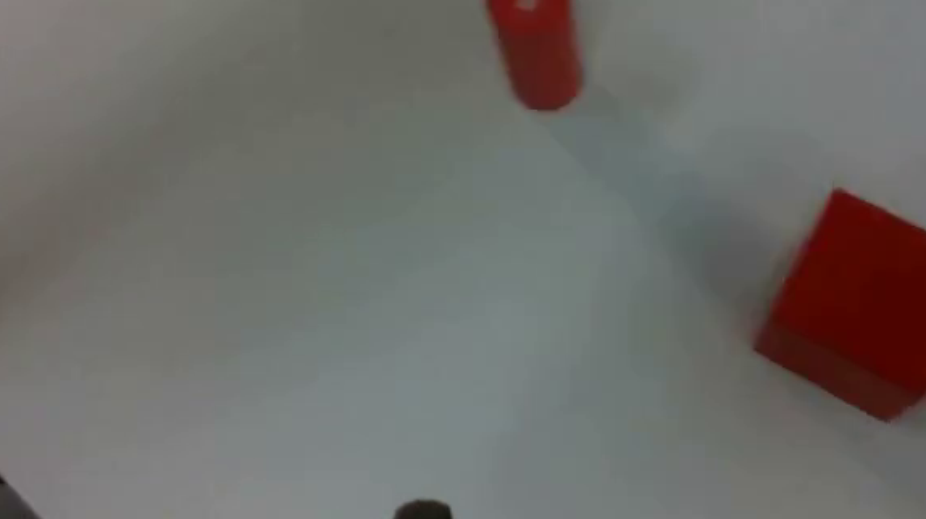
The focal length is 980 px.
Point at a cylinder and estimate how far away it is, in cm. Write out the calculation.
Location: (534, 31)
Edge pixels: (495, 39), (575, 28)
Apparent span = √((575 − 495)² + (39 − 28)²) = 81 px
Real span ≈ 2.8 cm
Depth = focal length × real span / apparent span = 980 × 2.8 / 81 = 33.9 cm
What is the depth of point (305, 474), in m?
0.354
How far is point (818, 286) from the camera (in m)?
0.305
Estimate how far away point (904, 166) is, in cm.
36.6
